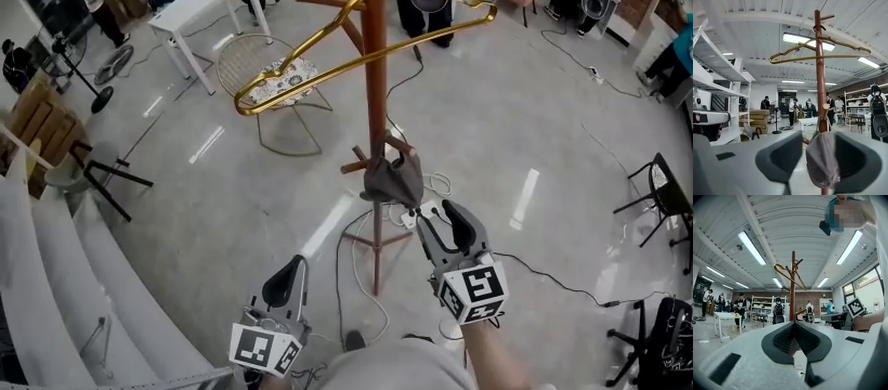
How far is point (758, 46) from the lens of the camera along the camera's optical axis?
2421 mm

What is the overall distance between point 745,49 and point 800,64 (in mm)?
2082

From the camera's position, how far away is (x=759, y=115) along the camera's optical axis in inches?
132.04

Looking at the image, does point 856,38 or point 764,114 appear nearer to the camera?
point 856,38

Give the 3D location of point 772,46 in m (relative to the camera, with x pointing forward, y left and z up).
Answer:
(2.367, 0.641, 1.529)

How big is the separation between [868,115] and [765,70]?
4773mm

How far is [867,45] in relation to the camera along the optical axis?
1.419 metres

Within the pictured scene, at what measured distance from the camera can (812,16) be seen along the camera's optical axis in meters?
1.203

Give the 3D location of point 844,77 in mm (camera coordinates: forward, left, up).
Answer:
(4232, -3245, 1199)

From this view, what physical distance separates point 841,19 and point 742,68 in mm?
3190

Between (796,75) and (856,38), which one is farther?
(796,75)

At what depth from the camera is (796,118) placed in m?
5.625

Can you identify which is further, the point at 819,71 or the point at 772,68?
the point at 772,68

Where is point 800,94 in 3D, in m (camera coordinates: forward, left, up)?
(5.687, -0.678, 0.202)

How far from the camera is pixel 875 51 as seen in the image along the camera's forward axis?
1.454 m

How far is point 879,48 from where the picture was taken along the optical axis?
4.346 feet

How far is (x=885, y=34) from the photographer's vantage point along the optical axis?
0.797 meters

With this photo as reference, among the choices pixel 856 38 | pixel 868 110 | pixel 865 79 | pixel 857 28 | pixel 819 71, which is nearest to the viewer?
pixel 819 71

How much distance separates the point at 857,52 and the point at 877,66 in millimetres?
980

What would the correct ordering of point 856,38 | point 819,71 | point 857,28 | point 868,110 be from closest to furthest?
point 819,71 < point 857,28 < point 856,38 < point 868,110

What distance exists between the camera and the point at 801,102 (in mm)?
5697

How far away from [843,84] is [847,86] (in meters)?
0.302

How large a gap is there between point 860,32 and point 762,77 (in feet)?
17.121
